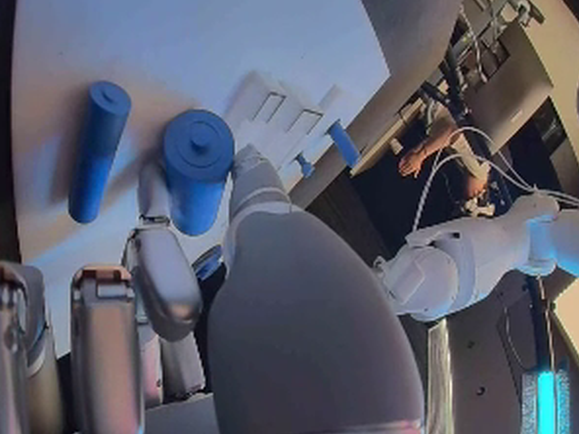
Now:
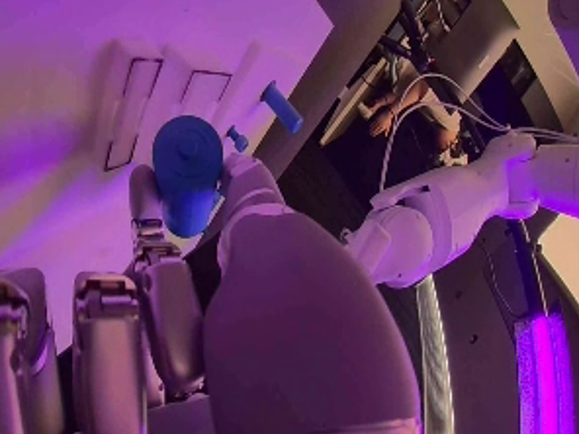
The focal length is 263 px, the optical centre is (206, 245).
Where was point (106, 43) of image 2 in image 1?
[246, 74]
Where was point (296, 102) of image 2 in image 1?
[353, 138]
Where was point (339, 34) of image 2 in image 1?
[392, 81]
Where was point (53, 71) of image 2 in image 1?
[210, 85]
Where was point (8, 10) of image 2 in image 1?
[201, 27]
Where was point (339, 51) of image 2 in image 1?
[388, 95]
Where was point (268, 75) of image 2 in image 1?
[337, 112]
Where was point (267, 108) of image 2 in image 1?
[329, 140]
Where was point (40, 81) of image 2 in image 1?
[198, 90]
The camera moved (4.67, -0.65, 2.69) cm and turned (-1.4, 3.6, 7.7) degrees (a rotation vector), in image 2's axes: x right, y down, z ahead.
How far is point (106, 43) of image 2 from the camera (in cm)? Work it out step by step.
Match in image 1: (246, 74)
Lens distortion: too large to triangulate
Depth ≈ 9.5 cm
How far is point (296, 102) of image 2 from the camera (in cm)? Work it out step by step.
Match in image 1: (353, 138)
Lens distortion: too large to triangulate
Depth ≈ 36.4 cm
